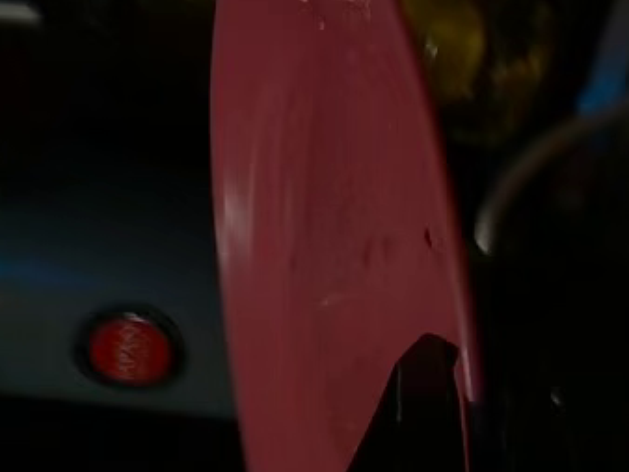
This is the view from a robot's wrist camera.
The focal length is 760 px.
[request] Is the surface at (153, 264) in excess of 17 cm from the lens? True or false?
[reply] true
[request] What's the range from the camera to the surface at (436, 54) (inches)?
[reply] 15.1
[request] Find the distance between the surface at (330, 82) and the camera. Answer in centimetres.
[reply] 16.9
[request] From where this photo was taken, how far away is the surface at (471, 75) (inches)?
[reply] 15.2
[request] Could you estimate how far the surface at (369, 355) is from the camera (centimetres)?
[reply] 16.7
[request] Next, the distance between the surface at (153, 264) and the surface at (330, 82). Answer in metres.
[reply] 0.188
